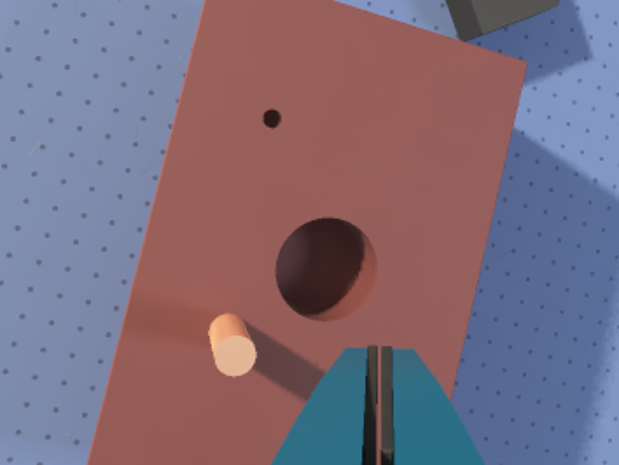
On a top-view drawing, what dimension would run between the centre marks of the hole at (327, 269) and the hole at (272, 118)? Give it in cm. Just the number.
5.3
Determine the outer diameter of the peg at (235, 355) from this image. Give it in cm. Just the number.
1.1
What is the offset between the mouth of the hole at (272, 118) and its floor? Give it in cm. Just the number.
0.6
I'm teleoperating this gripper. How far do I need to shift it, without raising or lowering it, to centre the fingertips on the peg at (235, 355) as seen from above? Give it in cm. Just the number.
3.0
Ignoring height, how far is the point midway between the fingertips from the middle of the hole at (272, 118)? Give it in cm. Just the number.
6.3
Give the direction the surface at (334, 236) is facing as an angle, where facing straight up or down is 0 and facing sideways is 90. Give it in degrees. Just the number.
0
